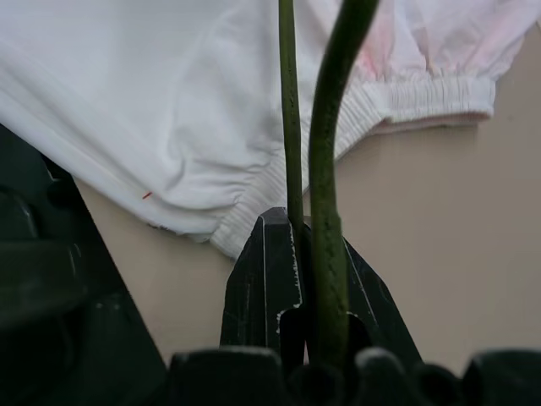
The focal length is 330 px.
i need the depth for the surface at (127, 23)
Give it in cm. 19.8 cm
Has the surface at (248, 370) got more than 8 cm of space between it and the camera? No
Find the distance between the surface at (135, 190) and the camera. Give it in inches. 6.8 in
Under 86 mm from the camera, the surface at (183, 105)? No
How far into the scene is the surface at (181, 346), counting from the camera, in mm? 177 mm
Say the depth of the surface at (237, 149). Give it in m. 0.189 m
